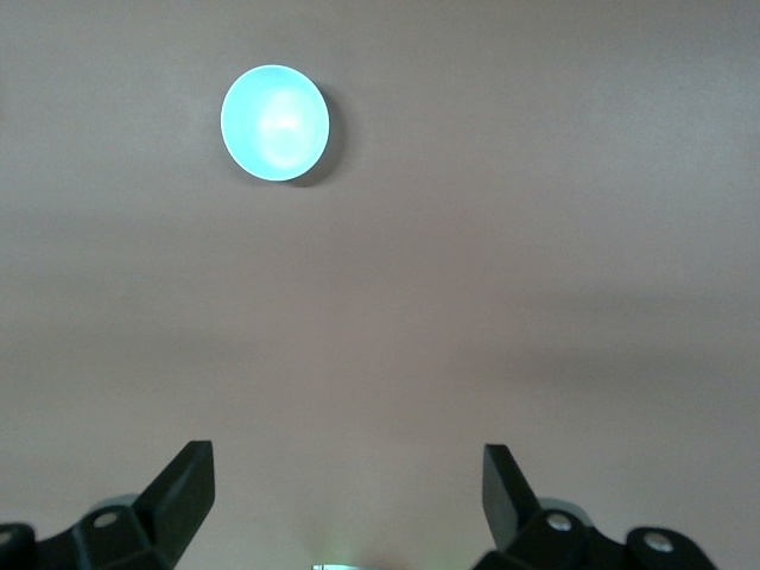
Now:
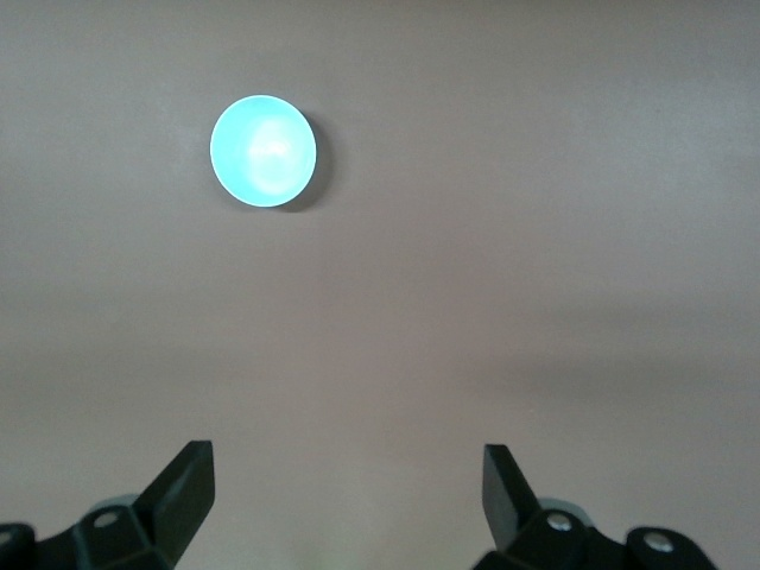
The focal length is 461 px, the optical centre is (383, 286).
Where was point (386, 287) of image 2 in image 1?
[397, 265]
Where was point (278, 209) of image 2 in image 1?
[289, 184]
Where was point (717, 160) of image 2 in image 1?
[740, 140]
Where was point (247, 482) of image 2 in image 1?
[254, 458]
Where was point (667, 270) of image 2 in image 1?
[683, 252]
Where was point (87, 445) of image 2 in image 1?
[94, 419]
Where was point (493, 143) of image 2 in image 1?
[510, 119]
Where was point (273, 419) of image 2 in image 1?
[281, 396]
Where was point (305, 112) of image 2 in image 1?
[318, 83]
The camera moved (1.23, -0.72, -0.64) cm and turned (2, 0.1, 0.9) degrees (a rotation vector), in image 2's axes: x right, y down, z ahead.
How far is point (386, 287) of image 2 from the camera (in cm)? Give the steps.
Same point in image 1: (397, 265)
Lens distortion: small
Without the rotation = (397, 265) rotated by (-2, -0.1, -0.9) degrees = (396, 281)
Parallax in x = 396 - 386 = 10 px
Pixels from centre = 396 - 383 = 13 px
Depth = (focal length · move right - pixels from centre · move ahead) / parallax = (461 · 1.23 - 13 · (-0.64)) / 10 = (567.03 - (-8.32)) / 10 = 575.35 / 10 = 57.5 cm
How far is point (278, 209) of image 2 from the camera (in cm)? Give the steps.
Same point in image 1: (289, 184)
Lens distortion: small
Without the rotation = (289, 184) rotated by (-2, -0.1, -0.9) degrees = (287, 202)
Parallax in x = 287 - 278 = 9 px, too small to triangulate
Depth by eye ≈ 56.4 cm
